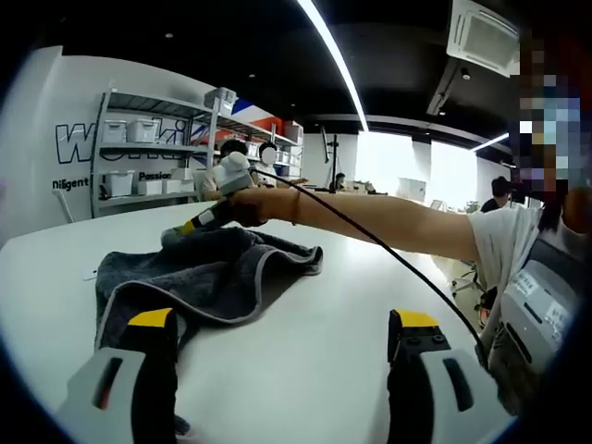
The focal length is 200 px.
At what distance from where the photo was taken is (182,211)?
77.4 cm

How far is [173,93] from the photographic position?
170.2cm

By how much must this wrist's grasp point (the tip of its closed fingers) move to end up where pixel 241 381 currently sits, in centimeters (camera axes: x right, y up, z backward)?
(-4.3, -8.7, -0.1)

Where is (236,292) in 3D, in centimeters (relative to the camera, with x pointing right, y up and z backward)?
(-7.7, -9.2, -24.2)

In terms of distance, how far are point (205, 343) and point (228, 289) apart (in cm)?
9.3

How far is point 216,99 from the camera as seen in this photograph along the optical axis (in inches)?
72.07

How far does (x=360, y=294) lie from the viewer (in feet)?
0.93

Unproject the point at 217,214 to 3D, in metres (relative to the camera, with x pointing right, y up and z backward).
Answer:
(-0.132, 0.016, -0.322)

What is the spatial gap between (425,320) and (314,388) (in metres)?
0.12

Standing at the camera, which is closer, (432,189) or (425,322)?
(425,322)

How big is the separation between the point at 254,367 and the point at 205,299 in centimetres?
10.9

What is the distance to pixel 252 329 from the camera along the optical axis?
0.645ft

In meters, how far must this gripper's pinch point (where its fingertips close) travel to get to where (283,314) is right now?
0.12

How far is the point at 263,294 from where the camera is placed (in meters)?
0.27

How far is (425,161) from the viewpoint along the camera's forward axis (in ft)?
11.11

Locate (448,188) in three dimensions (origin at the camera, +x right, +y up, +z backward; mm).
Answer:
(3301, 757, -3200)

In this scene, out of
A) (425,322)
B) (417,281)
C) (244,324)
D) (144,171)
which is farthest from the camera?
(144,171)

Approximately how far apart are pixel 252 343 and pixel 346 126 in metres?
4.77

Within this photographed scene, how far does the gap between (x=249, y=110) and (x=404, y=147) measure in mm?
3257

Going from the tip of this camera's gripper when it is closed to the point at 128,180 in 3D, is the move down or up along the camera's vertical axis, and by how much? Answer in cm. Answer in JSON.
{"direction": "up", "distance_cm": 47.2}

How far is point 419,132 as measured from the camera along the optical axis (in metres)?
3.34

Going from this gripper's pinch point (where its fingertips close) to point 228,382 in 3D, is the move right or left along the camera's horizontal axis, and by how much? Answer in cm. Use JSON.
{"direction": "left", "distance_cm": 5.5}

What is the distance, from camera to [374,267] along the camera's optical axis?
0.38 m

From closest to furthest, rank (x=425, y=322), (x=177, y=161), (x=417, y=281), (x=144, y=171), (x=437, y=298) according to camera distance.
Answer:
(x=425, y=322)
(x=437, y=298)
(x=417, y=281)
(x=144, y=171)
(x=177, y=161)

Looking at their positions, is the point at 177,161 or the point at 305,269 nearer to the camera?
the point at 305,269

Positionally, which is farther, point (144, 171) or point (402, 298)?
point (144, 171)

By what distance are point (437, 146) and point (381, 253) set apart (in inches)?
171.18
